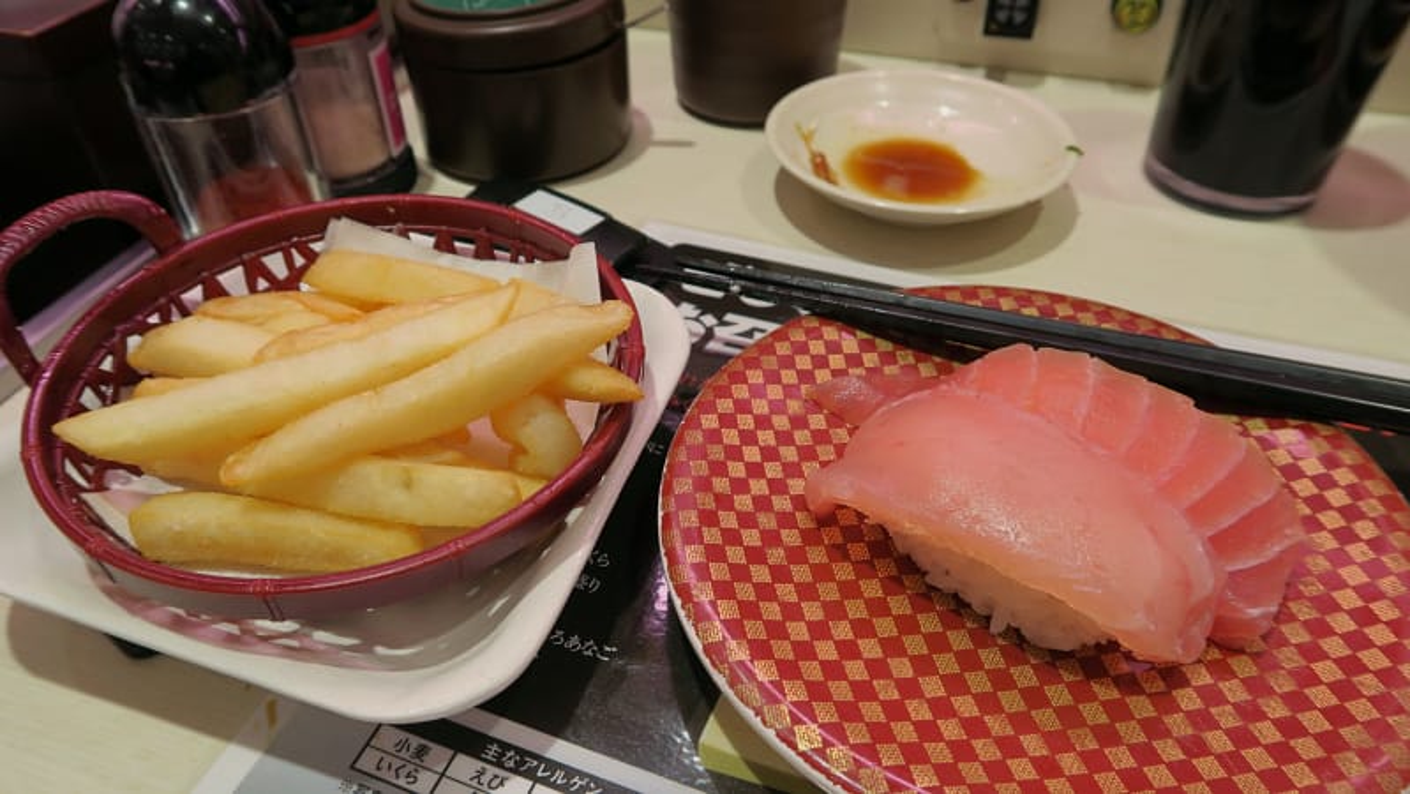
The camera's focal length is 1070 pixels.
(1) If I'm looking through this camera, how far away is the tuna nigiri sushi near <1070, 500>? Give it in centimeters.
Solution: It's 19.7 centimeters away.
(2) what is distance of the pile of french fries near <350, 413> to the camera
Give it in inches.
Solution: That's 7.2 inches.
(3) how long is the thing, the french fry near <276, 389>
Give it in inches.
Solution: It comes to about 3.2 inches.
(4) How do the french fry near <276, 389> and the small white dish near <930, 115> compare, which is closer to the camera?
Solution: Closer: the french fry
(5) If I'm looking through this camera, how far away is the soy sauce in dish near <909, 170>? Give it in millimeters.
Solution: I'd say 352 millimeters.
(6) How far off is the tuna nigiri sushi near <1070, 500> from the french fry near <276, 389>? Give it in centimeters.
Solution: Roughly 14.4 centimeters in a straight line.
